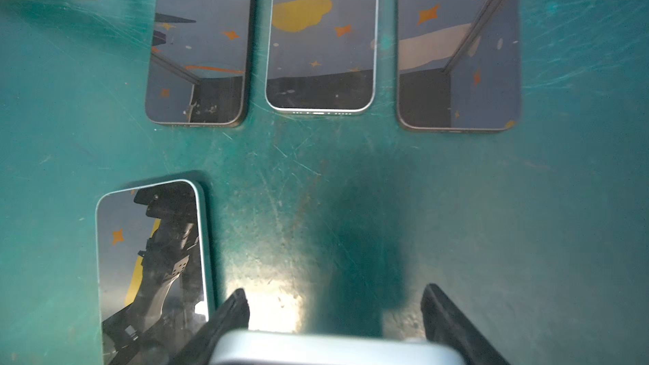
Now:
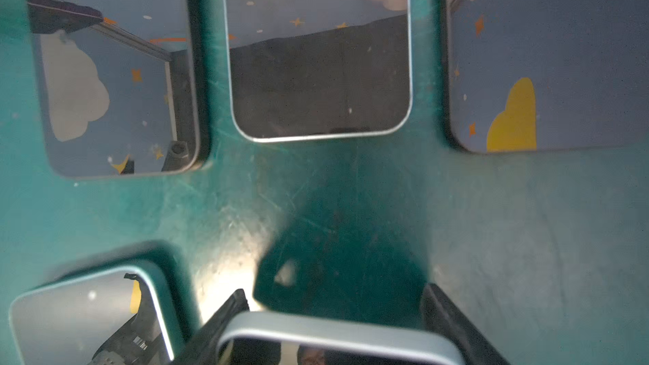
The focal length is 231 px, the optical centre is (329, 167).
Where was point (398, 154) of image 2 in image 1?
[366, 127]
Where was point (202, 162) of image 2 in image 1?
[240, 122]
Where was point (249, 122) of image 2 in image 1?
[274, 98]
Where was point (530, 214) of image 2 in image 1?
[448, 173]
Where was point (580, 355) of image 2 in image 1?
[481, 275]
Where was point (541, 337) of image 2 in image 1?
[454, 259]
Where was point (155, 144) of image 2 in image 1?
[213, 107]
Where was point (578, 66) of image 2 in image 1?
[478, 84]
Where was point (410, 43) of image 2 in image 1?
[376, 61]
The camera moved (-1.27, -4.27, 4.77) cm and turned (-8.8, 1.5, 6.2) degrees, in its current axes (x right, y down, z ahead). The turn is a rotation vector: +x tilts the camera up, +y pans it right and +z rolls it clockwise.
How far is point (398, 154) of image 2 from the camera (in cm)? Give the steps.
Match in image 1: (366, 127)
Lens distortion: small
With the camera's turn undone = (366, 127) rotated by (8.8, -1.5, -6.2) degrees = (355, 86)
Shift in y = 86 - 154 = -68 px
Pixels from centre = 86 - 167 = -81 px
Depth = (focal length × move down - pixels from centre × move ahead) / shift = (231 × (-4.27) - (-81) × 4.77) / (-68) = (-986.37 - (-386.37)) / (-68) = -600 / (-68) = 8.8 cm
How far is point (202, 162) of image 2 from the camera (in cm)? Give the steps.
Match in image 1: (240, 122)
Lens distortion: small
With the camera's turn undone = (240, 122) rotated by (8.8, -1.5, -6.2) degrees = (223, 94)
Shift in y = 94 - 162 = -68 px
Pixels from centre = 94 - 167 = -73 px
Depth = (focal length × move down - pixels from centre × move ahead) / shift = (231 × (-4.27) - (-73) × 4.77) / (-68) = (-986.37 - (-348.21)) / (-68) = -638.16 / (-68) = 9.4 cm
